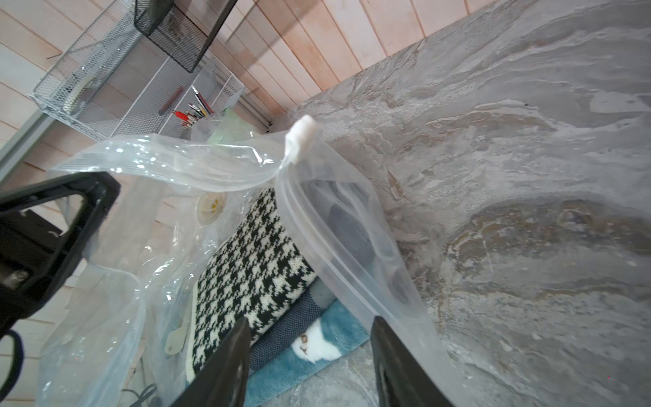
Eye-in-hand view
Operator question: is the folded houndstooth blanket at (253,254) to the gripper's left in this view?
Yes
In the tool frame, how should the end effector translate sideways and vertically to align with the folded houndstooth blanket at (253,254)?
Left by 7.8 centimeters, down by 10.2 centimeters
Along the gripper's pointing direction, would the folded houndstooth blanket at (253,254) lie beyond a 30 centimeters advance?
No
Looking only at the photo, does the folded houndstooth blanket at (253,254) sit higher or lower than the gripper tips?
Higher
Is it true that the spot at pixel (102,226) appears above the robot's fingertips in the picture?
Yes
